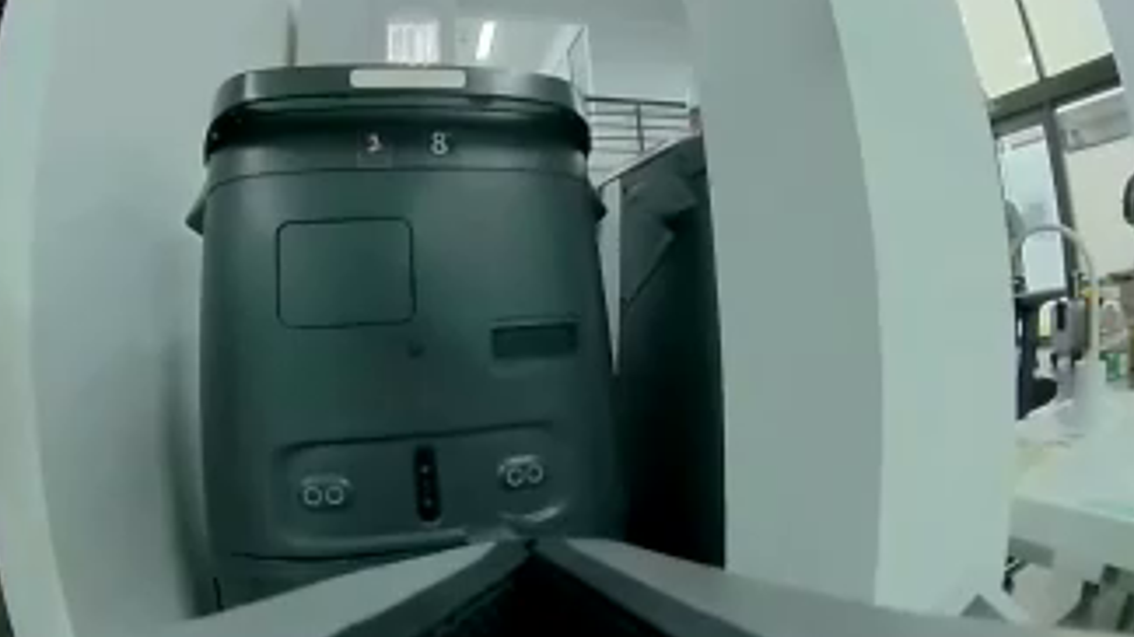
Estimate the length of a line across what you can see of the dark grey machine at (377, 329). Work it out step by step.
True size ≈ 50.0 cm
Opposite edges: (203, 339), (605, 317)
Size in the image = √((605 - 203)² + (339 - 317)²) = 403 px
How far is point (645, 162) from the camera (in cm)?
97.2
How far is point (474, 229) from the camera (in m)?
0.62
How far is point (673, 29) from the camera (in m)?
6.00
